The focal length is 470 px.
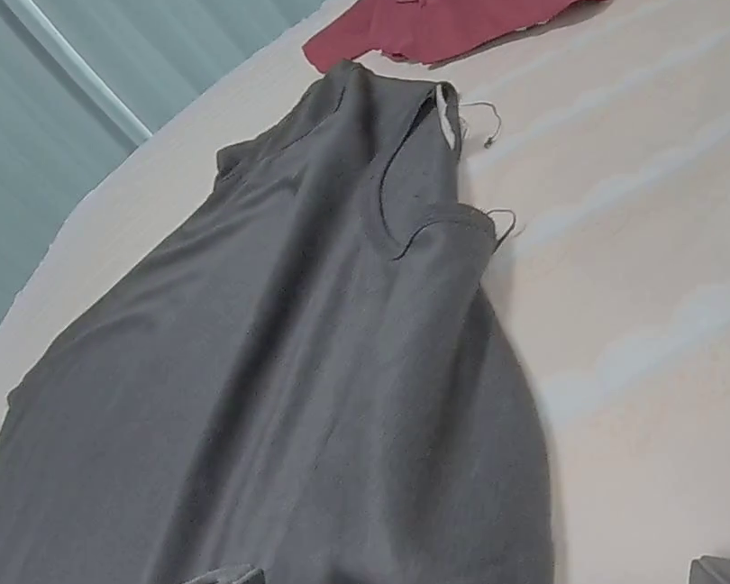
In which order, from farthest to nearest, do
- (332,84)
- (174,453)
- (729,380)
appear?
(332,84)
(174,453)
(729,380)

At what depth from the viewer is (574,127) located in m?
0.22

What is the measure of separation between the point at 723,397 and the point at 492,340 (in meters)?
0.08

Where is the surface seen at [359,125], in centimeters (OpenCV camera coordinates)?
(-0.7, -11.8, 33.1)

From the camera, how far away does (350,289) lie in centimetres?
23.1

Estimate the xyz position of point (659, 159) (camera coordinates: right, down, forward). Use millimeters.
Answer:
(122, -59, 171)

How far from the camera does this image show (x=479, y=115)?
280 mm

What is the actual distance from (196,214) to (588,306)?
0.40 metres

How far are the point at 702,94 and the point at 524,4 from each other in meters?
0.17

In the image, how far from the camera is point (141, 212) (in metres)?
0.69

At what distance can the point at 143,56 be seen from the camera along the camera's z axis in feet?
5.02

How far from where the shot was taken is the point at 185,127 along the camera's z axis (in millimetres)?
1035

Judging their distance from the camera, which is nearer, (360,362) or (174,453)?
(360,362)

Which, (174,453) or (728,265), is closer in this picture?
(728,265)

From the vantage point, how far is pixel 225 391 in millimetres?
232

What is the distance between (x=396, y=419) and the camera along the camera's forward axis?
14.6cm

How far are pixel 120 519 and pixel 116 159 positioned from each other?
1.86 meters

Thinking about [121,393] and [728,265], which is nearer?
[728,265]

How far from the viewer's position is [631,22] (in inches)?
10.24

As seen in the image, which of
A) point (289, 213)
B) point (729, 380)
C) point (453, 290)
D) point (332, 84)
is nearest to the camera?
point (729, 380)

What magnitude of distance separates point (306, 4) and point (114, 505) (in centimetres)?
164.8

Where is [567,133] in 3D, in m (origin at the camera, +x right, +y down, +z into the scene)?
(0.099, -0.082, 0.218)

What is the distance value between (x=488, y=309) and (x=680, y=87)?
0.16m
